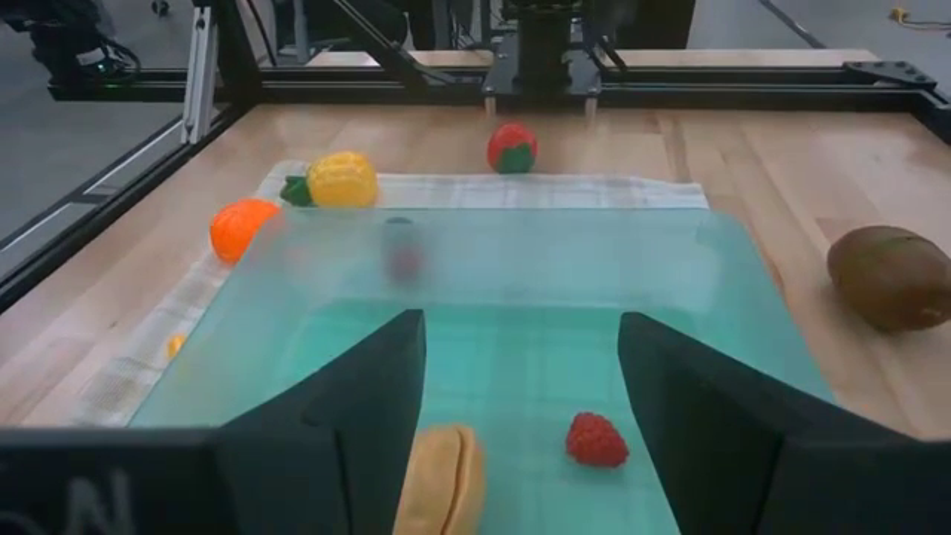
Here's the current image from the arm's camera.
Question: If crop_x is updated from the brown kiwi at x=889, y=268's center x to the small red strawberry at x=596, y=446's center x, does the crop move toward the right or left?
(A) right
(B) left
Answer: B

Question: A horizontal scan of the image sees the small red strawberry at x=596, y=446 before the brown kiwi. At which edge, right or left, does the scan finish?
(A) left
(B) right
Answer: B

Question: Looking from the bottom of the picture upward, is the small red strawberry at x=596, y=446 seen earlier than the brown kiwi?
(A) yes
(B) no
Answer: A

